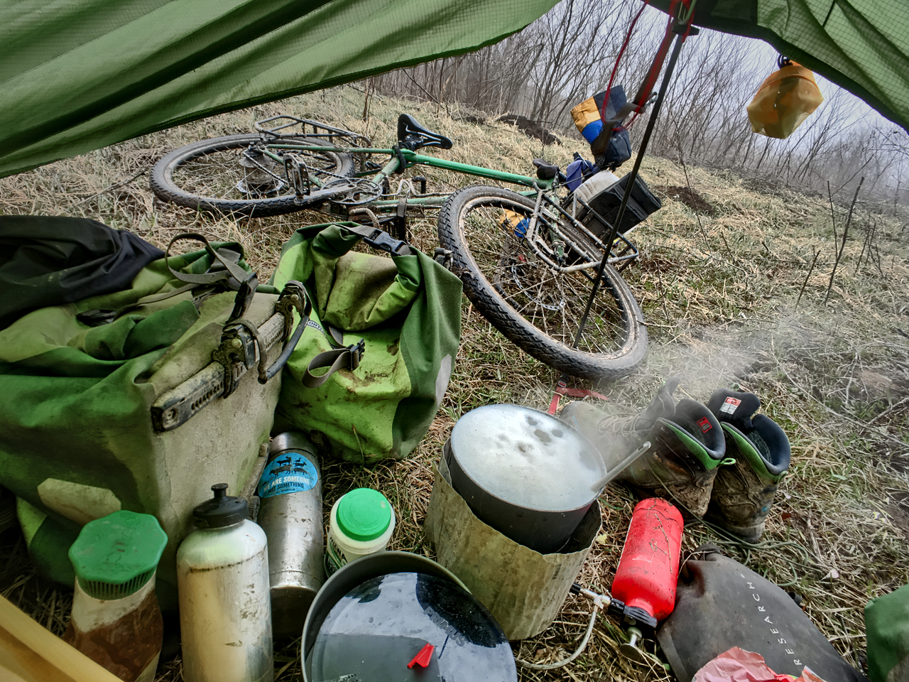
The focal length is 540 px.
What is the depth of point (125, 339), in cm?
50.9
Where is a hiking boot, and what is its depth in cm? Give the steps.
Pixel: (666, 450)
Edge pixels: (567, 406), (716, 470)
Size in pixels = √((716 - 567)² + (470 - 406)²) = 162 px
Real size ≈ 26.8 cm
Depth = focal length × real size / size in pixels = 540 × 26.8 / 162 = 89.3 cm
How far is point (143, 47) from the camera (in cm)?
56.1
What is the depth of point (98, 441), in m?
0.469
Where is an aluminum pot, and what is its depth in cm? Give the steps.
Pixel: (523, 474)
Edge pixels: (454, 426), (585, 512)
Size in pixels = √((585 - 454)² + (512 - 426)²) = 157 px
Real size ≈ 18.2 cm
Depth = focal length × real size / size in pixels = 540 × 18.2 / 157 = 62.6 cm
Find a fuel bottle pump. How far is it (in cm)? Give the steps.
Pixel: (643, 572)
Edge pixels: (623, 652), (664, 499)
Size in pixels = √((664 - 623)² + (652 - 499)²) = 158 px
Real size ≈ 21.7 cm
Depth = focal length × real size / size in pixels = 540 × 21.7 / 158 = 74.2 cm
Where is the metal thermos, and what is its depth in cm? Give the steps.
Pixel: (292, 529)
Edge pixels: (291, 431), (295, 636)
Size in pixels = √((295 - 291)² + (636 - 431)²) = 205 px
Real size ≈ 24.1 cm
Depth = focal length × real size / size in pixels = 540 × 24.1 / 205 = 63.5 cm
